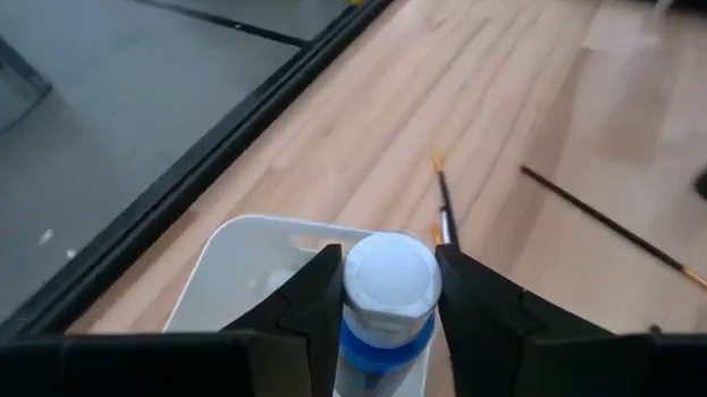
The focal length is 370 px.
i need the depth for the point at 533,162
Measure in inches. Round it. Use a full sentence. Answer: The camera sees the point at 533,162 at a depth of 13 in.
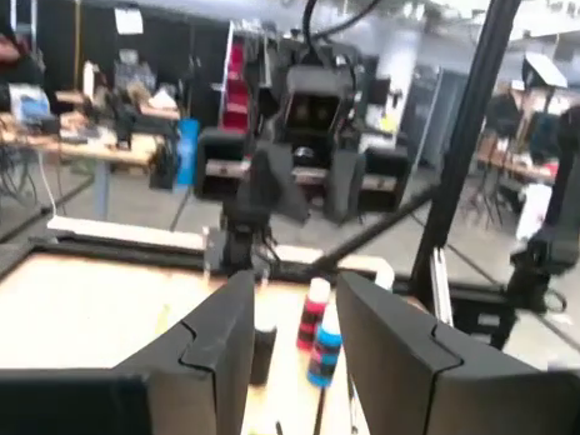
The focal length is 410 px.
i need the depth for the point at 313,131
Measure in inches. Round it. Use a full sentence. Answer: The camera sees the point at 313,131 at a depth of 14 in.
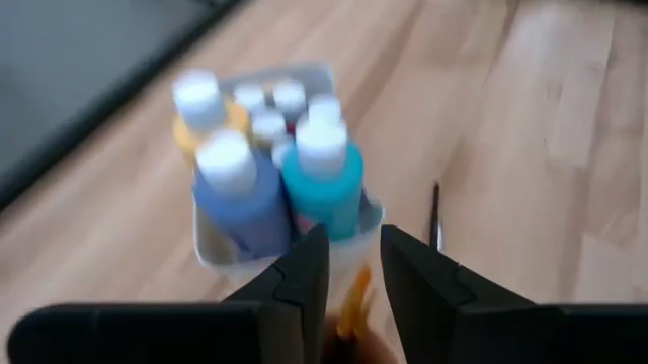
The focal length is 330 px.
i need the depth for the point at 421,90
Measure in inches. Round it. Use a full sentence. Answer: The camera sees the point at 421,90 at a depth of 16 in.
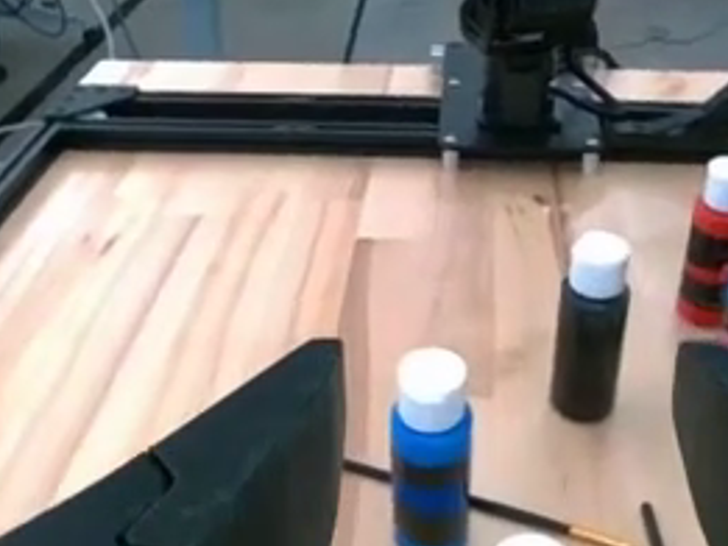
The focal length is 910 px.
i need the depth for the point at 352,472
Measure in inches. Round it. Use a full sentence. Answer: The camera sees the point at 352,472 at a depth of 17 in.
